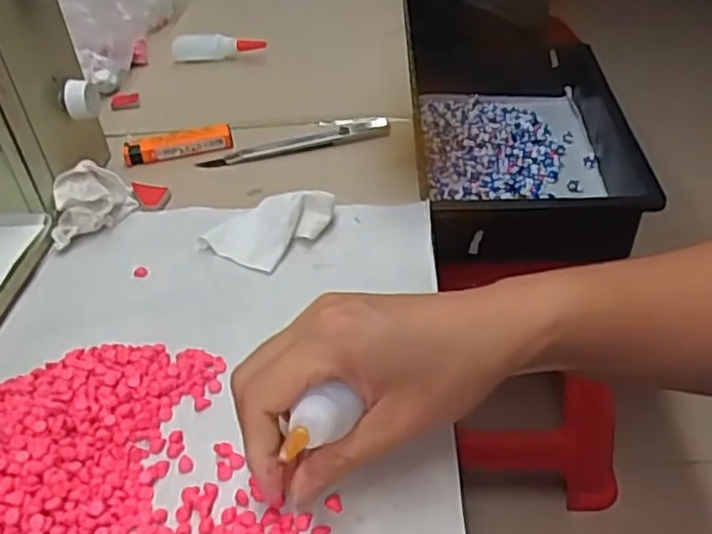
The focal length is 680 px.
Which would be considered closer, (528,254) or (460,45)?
(528,254)

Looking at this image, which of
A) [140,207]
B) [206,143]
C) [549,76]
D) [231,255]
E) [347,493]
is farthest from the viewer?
[549,76]

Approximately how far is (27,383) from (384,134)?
0.984ft

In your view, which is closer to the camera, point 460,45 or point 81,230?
point 81,230

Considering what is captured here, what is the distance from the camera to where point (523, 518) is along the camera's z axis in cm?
105.3

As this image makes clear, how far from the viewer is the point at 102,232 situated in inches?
17.29

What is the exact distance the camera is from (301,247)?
1.330 ft

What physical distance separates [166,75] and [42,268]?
322 mm

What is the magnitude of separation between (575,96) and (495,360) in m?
0.875

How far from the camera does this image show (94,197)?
1.417 ft

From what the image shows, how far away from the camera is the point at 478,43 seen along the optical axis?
3.561 feet

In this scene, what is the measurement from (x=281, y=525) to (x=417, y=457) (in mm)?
61

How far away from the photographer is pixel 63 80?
447 mm

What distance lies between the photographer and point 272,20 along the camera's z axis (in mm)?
792

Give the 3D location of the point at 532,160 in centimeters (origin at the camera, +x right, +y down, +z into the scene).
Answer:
(23.5, -14.2, 90.5)

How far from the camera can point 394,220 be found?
419 mm

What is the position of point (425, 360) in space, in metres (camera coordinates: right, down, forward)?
(0.025, 0.034, 0.243)

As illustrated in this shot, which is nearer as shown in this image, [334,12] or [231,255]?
[231,255]

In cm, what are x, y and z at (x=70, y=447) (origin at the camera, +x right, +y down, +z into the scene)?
(-12.3, 7.8, 29.3)

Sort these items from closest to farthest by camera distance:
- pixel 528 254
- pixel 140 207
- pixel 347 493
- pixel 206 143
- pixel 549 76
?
pixel 347 493
pixel 140 207
pixel 206 143
pixel 528 254
pixel 549 76

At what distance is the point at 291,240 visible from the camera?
0.401 meters

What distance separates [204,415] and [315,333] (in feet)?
0.315

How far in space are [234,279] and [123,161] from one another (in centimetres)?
17.7
